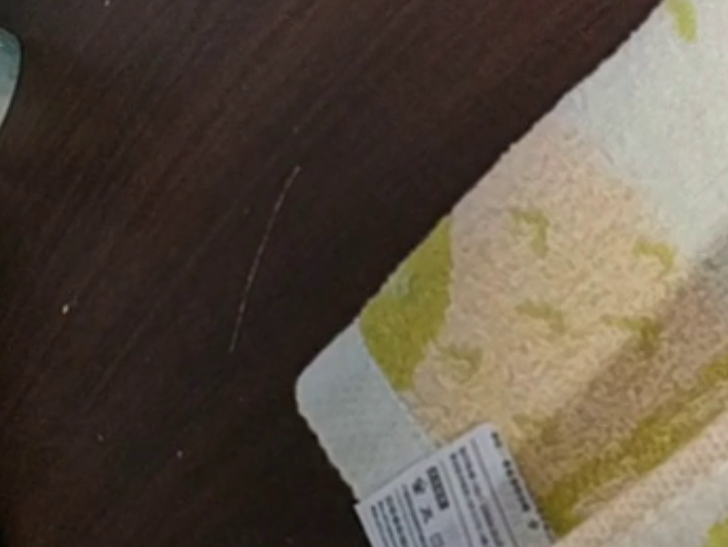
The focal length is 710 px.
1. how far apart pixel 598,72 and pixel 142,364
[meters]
0.163 m
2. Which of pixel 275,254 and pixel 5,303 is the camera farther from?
Pixel 5,303
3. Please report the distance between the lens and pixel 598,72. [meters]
0.137 m
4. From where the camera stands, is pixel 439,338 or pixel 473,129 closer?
Pixel 439,338
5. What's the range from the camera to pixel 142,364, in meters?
0.223 m
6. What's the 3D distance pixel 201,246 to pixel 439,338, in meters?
0.100 m
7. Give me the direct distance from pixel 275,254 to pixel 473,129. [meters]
0.065 m
